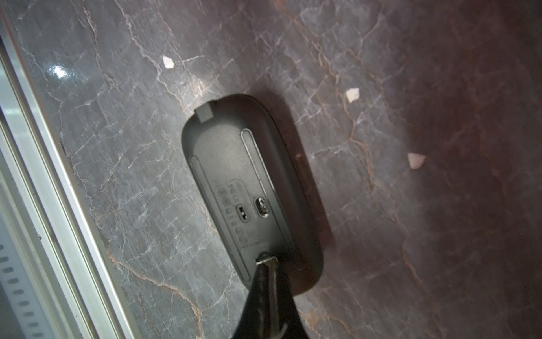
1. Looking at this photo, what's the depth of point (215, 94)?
Its depth is about 12.1 cm.
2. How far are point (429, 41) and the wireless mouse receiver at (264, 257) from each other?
It comes to 13.3 cm.
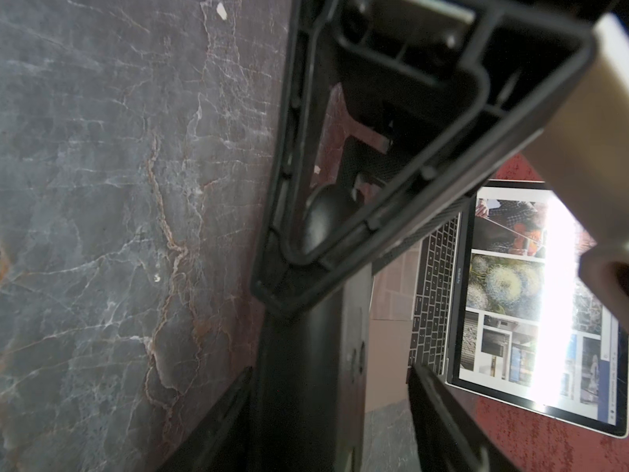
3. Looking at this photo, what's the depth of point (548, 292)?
Its depth is about 35.3 cm.
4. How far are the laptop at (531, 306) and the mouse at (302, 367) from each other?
It comes to 43.2 cm.
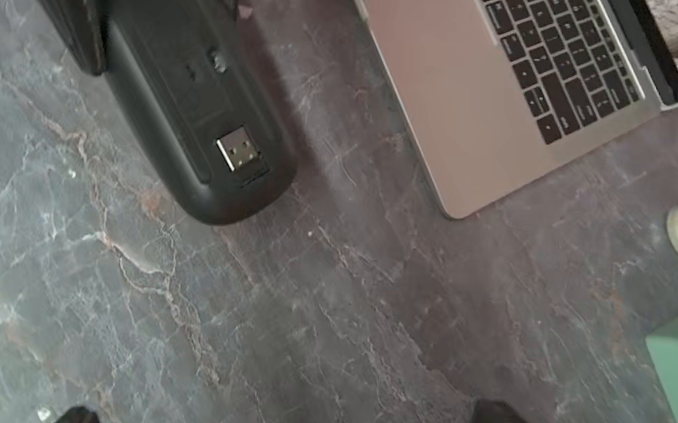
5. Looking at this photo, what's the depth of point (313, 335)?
Its depth is about 26.0 cm.
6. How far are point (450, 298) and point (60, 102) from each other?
It comes to 23.9 cm.
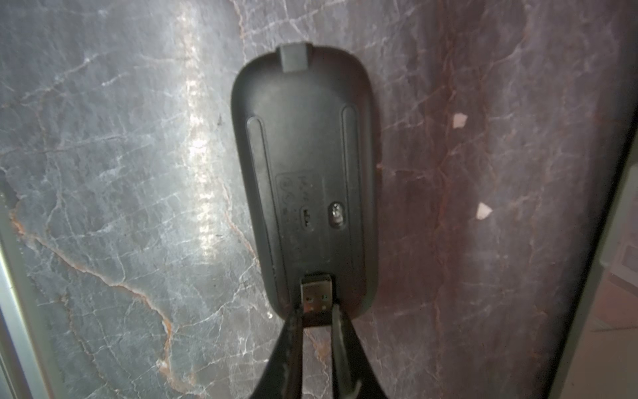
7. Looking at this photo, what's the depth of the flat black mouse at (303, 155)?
Its depth is about 8.0 cm.
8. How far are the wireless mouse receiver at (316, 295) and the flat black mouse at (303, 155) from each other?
It comes to 5.3 cm.
